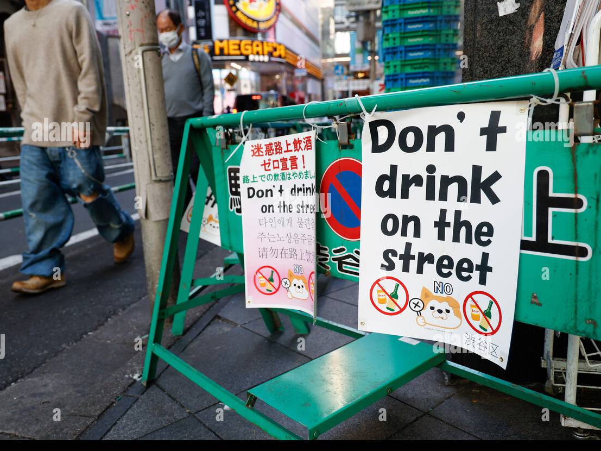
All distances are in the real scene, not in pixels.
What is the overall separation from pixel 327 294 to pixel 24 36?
10.4ft

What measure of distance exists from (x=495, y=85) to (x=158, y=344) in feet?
6.69

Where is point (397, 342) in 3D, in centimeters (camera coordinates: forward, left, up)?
(229, -44, -53)

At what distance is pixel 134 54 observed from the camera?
317 cm

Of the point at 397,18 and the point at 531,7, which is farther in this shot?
the point at 397,18

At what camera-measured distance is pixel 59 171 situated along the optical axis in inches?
165

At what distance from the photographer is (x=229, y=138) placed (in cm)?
247

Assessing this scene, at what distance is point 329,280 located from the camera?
4309mm

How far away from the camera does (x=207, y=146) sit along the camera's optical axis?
104 inches

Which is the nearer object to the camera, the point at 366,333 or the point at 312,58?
the point at 366,333

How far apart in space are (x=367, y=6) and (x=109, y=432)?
62.0 ft

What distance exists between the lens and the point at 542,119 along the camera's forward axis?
7.67ft

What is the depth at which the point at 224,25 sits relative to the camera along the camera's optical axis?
3583cm

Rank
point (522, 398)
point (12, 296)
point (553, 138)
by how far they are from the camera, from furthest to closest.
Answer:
point (12, 296) > point (522, 398) > point (553, 138)

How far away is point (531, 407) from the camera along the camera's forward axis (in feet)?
7.87

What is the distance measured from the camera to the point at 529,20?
7.73 ft

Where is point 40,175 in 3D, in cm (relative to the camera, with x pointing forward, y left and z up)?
(407, 210, 41)

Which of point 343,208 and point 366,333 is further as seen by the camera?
point 366,333

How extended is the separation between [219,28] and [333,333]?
36146mm

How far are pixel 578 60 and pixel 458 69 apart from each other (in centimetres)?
537

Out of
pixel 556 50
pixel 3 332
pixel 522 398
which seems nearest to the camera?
pixel 522 398

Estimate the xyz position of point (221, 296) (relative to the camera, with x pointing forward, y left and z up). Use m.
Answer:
(2.94, 0.46, -0.42)

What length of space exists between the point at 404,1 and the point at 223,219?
5.07 metres
